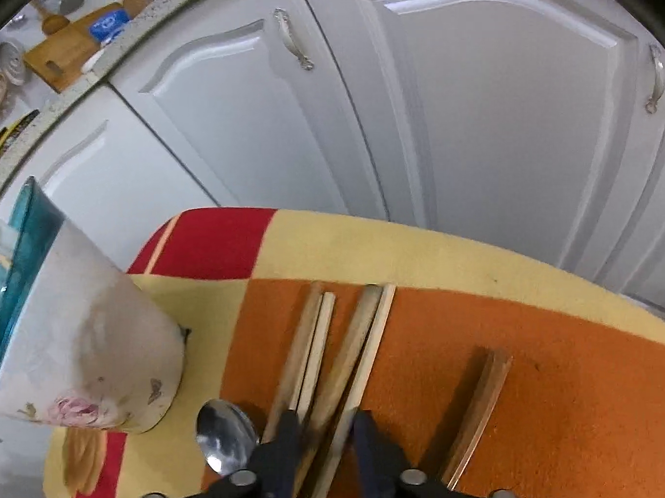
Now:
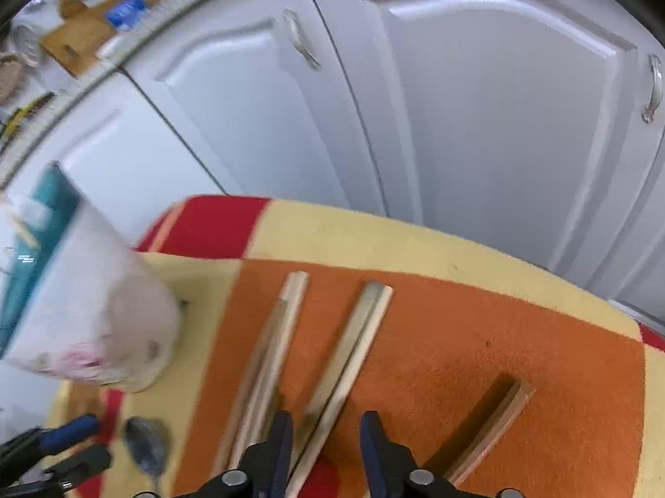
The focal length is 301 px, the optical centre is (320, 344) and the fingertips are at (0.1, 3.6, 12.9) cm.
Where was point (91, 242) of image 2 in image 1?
[73, 268]
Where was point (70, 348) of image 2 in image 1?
[59, 395]
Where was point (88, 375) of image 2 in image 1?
[84, 421]
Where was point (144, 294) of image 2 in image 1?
[140, 322]
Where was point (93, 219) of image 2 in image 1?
[75, 241]
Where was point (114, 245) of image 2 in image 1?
[102, 268]
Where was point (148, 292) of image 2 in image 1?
[144, 320]
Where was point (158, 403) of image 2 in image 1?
[165, 443]
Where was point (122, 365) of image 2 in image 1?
[122, 408]
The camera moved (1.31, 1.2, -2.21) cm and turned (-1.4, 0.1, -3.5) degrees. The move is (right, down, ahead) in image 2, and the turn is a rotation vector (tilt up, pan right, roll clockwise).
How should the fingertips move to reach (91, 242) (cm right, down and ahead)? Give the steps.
Match in image 1: (73, 268)
Lens distortion: too large to triangulate
Depth ≈ 11.9 cm
Right of the camera ≈ -12.3 cm
Down from the camera ≈ -5.5 cm
Offset = (right, down, depth) − fingertips = (-12.3, -5.5, 11.9) − (0.1, 3.6, 12.9) = (-12.4, -9.1, -1.0) cm
Between the fingers? no
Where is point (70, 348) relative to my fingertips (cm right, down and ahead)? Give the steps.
Match in image 1: (59, 395)
Lens distortion: too large to triangulate
Depth ≈ 12.3 cm
Right of the camera ≈ -13.8 cm
Down from the camera ≈ 0.2 cm
Offset = (right, down, depth) − fingertips = (-13.8, 0.2, 12.3) − (0.1, 3.6, 12.9) = (-13.9, -3.4, -0.6) cm
Between the fingers? no
